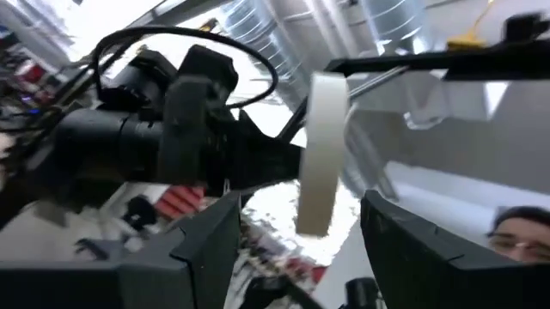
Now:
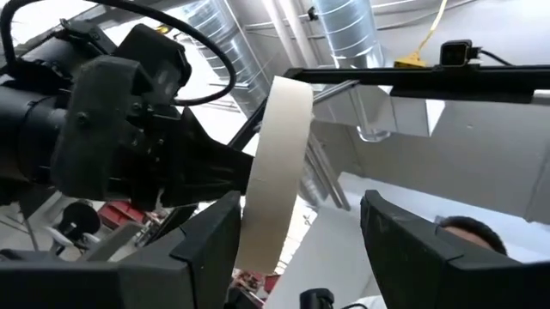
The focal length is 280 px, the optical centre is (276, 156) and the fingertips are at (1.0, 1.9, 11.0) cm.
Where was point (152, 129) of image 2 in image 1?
[217, 129]
